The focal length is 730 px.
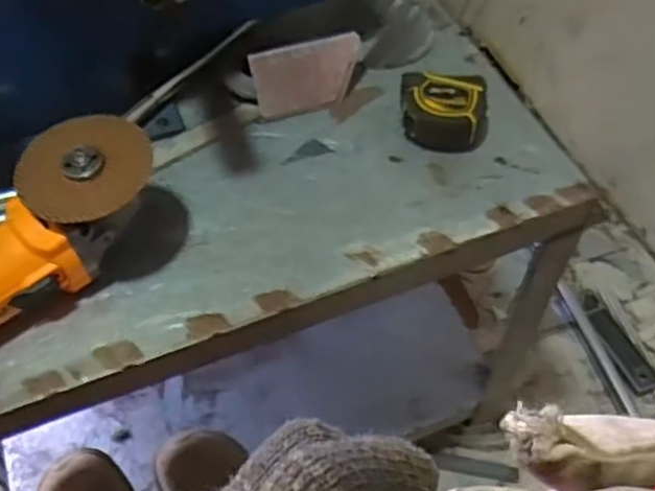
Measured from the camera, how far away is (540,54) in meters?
1.30

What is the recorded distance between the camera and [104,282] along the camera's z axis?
566 mm

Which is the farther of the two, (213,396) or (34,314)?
(213,396)

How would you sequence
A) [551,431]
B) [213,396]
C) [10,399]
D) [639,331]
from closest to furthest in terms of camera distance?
[551,431]
[10,399]
[213,396]
[639,331]

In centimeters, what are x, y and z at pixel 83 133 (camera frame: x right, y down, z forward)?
(-17.7, -8.1, 52.2)

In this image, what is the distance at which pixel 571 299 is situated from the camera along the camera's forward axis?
113.8cm

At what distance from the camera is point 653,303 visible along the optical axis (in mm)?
1162

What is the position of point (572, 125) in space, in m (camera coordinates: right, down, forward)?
(0.428, -0.209, 1.272)

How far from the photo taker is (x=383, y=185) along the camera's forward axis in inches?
24.22

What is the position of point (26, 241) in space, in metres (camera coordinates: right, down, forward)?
(-0.210, -0.003, 0.504)

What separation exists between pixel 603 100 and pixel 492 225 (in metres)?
0.71

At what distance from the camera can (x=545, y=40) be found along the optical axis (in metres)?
1.27

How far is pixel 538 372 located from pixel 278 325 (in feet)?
2.21

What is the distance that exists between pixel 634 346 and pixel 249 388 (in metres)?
0.60

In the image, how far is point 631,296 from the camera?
1.18 meters

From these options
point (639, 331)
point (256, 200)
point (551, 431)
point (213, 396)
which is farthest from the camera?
point (639, 331)

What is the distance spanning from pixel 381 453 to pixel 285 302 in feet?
1.11

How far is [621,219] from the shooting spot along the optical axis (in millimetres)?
1263

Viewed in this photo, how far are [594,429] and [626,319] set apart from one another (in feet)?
3.29

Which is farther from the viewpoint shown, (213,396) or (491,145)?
(213,396)

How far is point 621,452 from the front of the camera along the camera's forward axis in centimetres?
22.2

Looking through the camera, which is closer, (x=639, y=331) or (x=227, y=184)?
(x=227, y=184)

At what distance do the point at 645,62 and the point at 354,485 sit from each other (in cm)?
105.7
